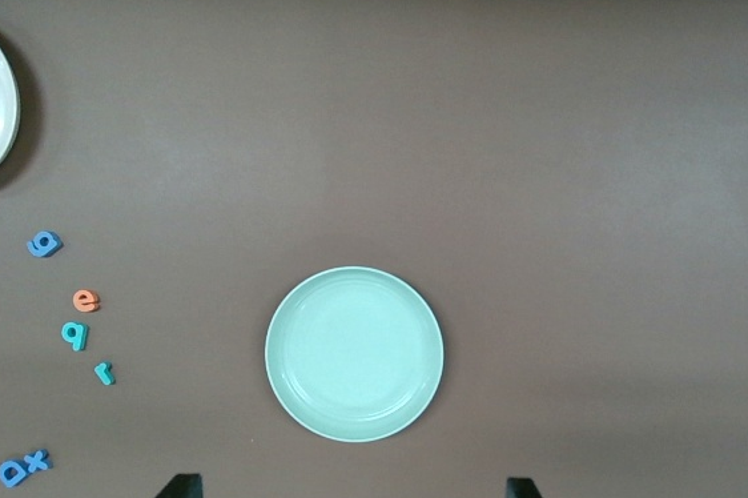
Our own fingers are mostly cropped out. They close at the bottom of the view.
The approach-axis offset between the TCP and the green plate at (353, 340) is 43 centimeters.
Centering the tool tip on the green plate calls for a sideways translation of 3 centimeters to the left.
